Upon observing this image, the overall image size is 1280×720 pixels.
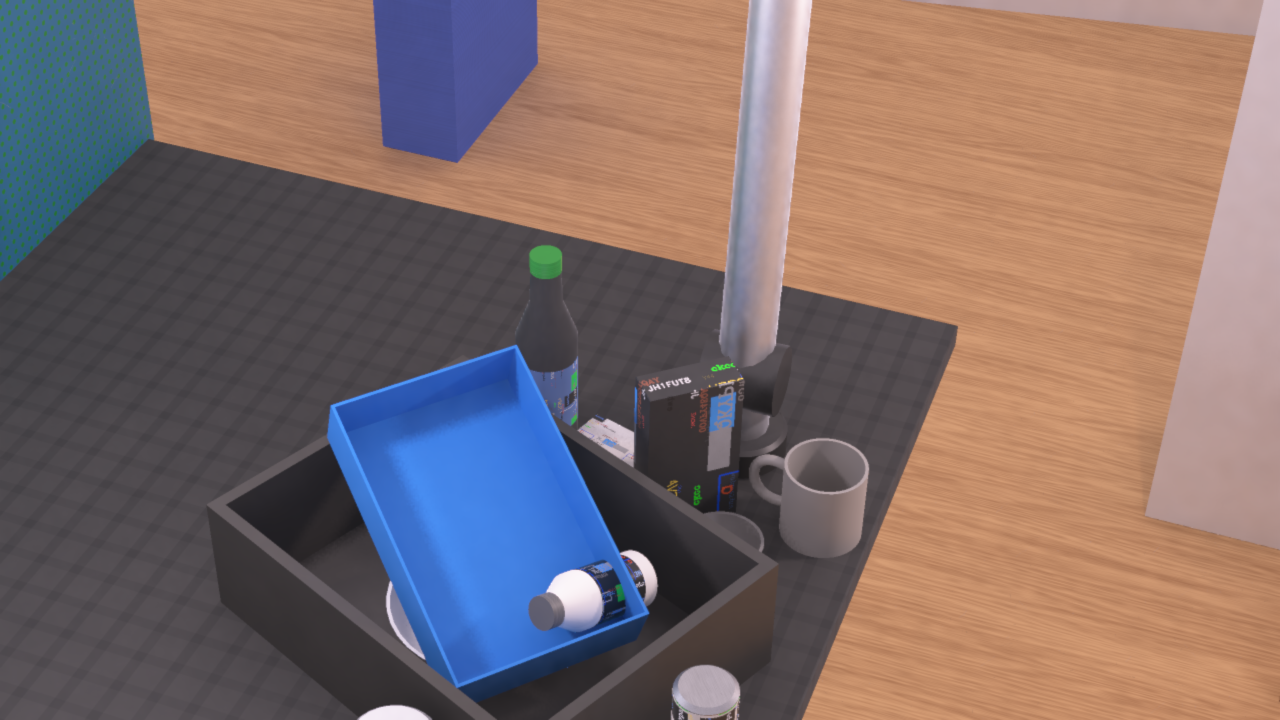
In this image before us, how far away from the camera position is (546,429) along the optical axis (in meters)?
1.82

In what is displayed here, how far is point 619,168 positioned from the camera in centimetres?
414.0

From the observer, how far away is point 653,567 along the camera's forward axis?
6.203ft

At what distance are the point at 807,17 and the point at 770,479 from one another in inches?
18.78

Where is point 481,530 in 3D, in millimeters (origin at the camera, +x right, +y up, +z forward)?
(-137, -148, 1807)

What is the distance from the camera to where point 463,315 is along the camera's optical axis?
2.23 metres

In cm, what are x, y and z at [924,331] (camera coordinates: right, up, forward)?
(30.4, 3.0, 222.4)

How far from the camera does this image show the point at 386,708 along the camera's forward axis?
164.8 centimetres

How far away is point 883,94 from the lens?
14.369 ft

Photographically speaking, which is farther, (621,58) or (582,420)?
(621,58)

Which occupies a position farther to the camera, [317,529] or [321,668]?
[317,529]

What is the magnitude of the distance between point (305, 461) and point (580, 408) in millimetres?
346

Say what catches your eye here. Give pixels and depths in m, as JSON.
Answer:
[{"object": "bin", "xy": [478, 519], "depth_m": 1.811}]

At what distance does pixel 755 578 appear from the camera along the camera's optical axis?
175.6cm

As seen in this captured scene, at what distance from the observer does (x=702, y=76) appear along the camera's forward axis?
442.3cm

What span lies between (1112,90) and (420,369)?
8.629 feet

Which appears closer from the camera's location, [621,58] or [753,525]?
[753,525]

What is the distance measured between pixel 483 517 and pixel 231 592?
0.24m
